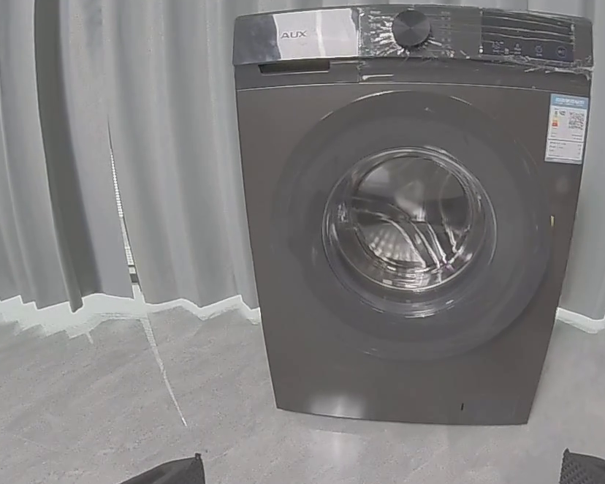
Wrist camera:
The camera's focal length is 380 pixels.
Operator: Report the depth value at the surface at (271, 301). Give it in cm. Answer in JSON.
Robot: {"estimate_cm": 75.6}
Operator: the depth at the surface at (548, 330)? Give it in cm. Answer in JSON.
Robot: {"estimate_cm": 61.7}
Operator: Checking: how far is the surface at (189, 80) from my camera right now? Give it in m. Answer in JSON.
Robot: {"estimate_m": 1.180}
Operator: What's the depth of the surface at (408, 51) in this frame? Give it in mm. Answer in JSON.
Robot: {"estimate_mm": 532}
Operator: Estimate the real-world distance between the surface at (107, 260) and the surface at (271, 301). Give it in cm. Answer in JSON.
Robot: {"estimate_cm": 97.6}
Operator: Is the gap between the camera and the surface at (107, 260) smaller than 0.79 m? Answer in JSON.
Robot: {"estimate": false}
